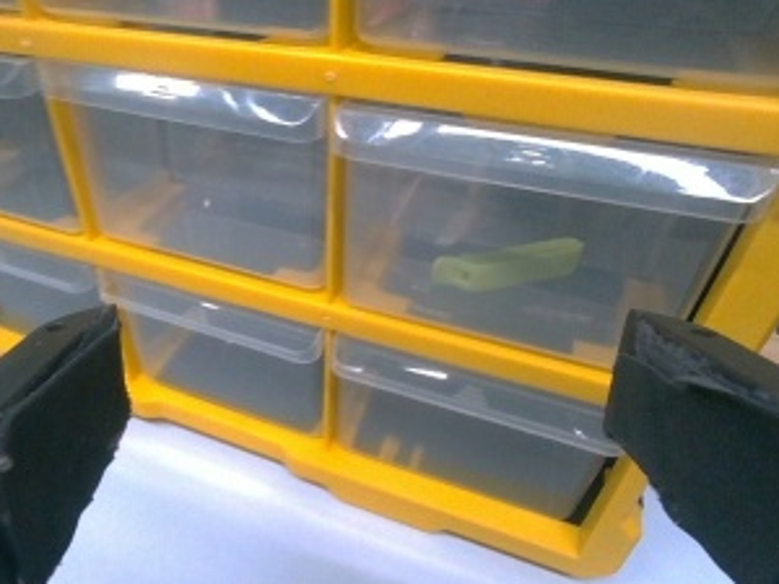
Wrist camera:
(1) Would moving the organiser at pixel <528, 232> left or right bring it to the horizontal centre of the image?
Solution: Left.
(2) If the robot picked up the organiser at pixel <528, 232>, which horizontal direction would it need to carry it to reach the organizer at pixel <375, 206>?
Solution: Left.
